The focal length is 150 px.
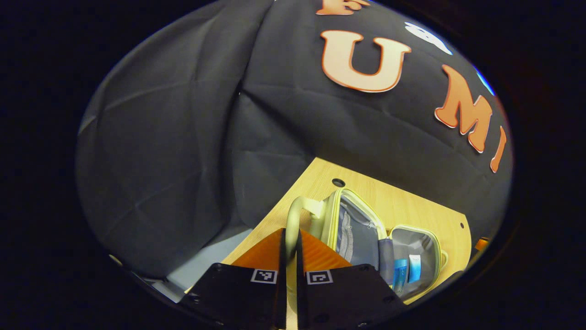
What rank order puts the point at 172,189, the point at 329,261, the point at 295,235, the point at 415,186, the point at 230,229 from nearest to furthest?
the point at 329,261, the point at 295,235, the point at 172,189, the point at 415,186, the point at 230,229

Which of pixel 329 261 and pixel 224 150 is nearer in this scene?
pixel 329 261

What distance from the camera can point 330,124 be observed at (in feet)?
1.846

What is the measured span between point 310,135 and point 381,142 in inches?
12.26

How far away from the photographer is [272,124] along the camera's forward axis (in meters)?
0.656

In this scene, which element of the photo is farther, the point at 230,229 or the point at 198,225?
the point at 230,229

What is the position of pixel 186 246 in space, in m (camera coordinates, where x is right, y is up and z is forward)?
(-0.592, -0.497, 0.537)

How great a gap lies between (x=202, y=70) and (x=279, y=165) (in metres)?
0.617

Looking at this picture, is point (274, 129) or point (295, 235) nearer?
point (295, 235)

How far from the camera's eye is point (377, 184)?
59.8 cm

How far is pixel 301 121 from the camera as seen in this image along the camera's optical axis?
0.604 m

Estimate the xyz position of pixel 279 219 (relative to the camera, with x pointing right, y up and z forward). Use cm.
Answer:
(-3.6, -15.5, 36.7)

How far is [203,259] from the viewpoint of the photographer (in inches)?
26.76

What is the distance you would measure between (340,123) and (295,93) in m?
0.233

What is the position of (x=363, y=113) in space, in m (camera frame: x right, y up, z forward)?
(0.267, 0.232, 0.474)

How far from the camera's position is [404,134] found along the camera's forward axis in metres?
0.439

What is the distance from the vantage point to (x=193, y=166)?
498 millimetres

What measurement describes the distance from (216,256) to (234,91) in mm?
1126

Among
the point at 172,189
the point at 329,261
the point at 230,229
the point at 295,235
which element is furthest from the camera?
the point at 230,229

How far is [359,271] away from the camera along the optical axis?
5.9cm

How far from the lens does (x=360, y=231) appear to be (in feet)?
0.783

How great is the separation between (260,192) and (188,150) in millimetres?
480

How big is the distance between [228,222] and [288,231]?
2.977 feet
